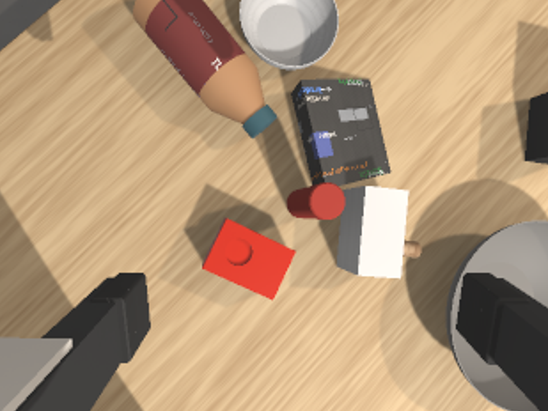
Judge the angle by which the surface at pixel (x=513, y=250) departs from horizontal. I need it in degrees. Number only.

35

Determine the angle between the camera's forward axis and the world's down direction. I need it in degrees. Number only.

10

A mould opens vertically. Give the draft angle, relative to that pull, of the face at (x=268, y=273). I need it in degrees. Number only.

90

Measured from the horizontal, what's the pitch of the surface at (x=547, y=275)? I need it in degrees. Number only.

35

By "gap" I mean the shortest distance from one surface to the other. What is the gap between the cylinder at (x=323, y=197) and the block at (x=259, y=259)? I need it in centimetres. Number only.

3.0

